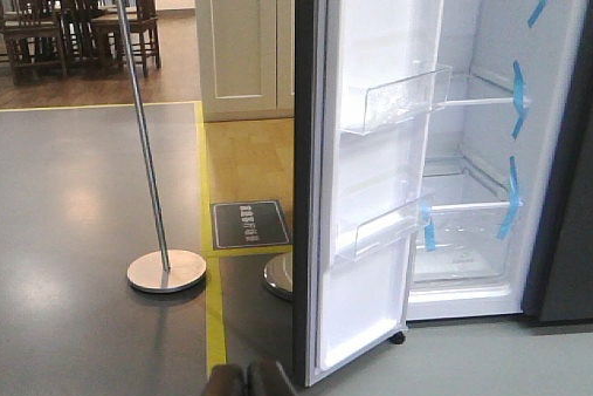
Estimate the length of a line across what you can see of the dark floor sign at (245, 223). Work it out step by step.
Real size ≈ 28.8 cm
Opposite edges: (213, 226), (285, 221)
Size in the image = √((285 − 213)² + (226 − 221)²) = 72 px
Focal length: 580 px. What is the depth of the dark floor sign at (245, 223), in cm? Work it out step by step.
Depth = focal length × real size ÷ size in the image = 580 × 28.8 ÷ 72 = 232.0 cm
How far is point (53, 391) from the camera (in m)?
1.492
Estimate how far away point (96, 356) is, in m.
1.614
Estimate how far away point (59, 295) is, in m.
1.915
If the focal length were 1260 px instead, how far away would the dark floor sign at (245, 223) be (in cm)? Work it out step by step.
Depth = focal length × real size ÷ size in the image = 1260 × 28.8 ÷ 72 = 504.0 cm
